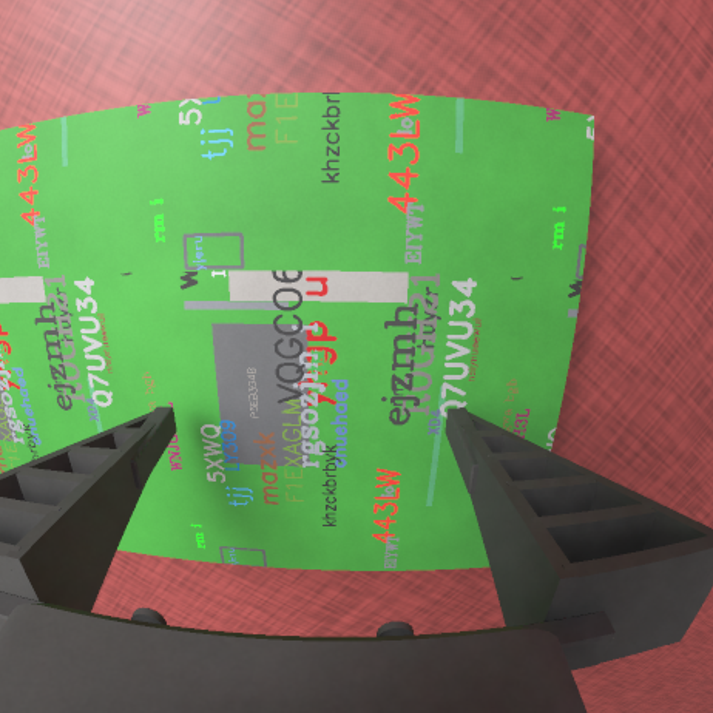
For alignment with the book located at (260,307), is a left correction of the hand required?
Yes
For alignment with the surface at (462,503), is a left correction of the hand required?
No
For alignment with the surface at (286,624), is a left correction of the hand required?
Yes
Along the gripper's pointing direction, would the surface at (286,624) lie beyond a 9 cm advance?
No
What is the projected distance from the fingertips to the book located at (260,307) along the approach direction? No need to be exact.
Around 1 cm
